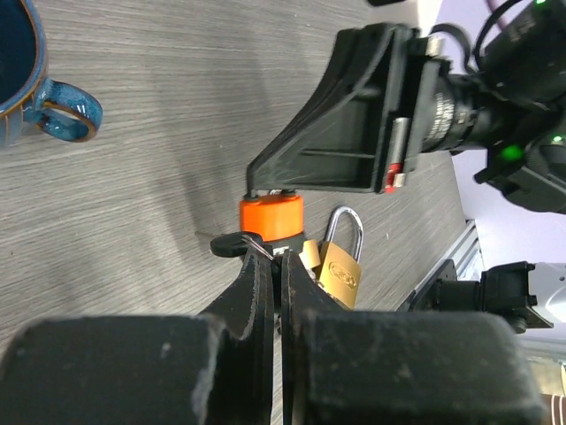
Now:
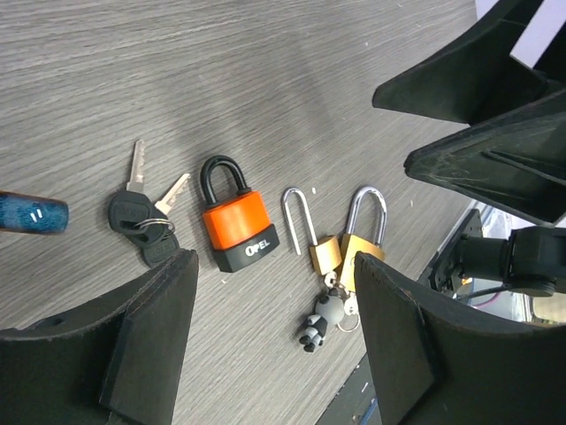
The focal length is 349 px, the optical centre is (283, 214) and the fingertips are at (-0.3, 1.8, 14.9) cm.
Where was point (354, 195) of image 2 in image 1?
[333, 211]
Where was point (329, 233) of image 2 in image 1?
[310, 238]
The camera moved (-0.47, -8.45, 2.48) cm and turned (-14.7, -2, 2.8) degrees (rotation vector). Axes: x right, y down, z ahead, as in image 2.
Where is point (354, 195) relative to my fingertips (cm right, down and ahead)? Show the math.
Match in image 1: (333, 211)
Lens distortion: small
Without the rotation = (333, 211) rotated by (14.7, 2, -2.8) degrees = (345, 116)
Parallax in y = 116 - 195 = -79 px
Pixels from centre = 116 - 214 = -98 px
Depth = (focal length * move down - pixels from centre * move ahead) / parallax = (349 * (-8.45) - (-98) * 2.48) / (-79) = (-2949.05 - (-243.04)) / (-79) = -2706.01 / (-79) = 34.3 cm
Right of the camera = (x - centre x) * depth / focal length = (354 - 283) * 34.3 / 349 = 7.0 cm
Down from the camera = (y - centre y) * depth / focal length = (195 - 214) * 34.3 / 349 = -1.9 cm
Offset = (right, down, depth) - fingertips = (7.0, -1.9, 34.3) - (-0.3, 1.8, 14.9) = (7.3, -3.7, 19.4) cm
Between the fingers? no
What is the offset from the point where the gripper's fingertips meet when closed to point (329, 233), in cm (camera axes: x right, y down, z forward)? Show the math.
Match in image 1: (310, 238)
Lens distortion: small
Without the rotation = (310, 238) rotated by (14.7, 2, -2.8) degrees = (322, 146)
Parallax in y = 146 - 233 = -87 px
Pixels from centre = 146 - 214 = -68 px
Depth = (focal length * move down - pixels from centre * move ahead) / parallax = (349 * (-8.45) - (-68) * 2.48) / (-87) = (-2949.05 - (-168.64)) / (-87) = -2780.41 / (-87) = 32.0 cm
Right of the camera = (x - centre x) * depth / focal length = (329 - 283) * 32.0 / 349 = 4.2 cm
Down from the camera = (y - centre y) * depth / focal length = (233 - 214) * 32.0 / 349 = 1.7 cm
Offset = (right, down, depth) - fingertips = (4.2, 1.7, 32.0) - (-0.3, 1.8, 14.9) = (4.5, -0.1, 17.1) cm
Between the fingers? no
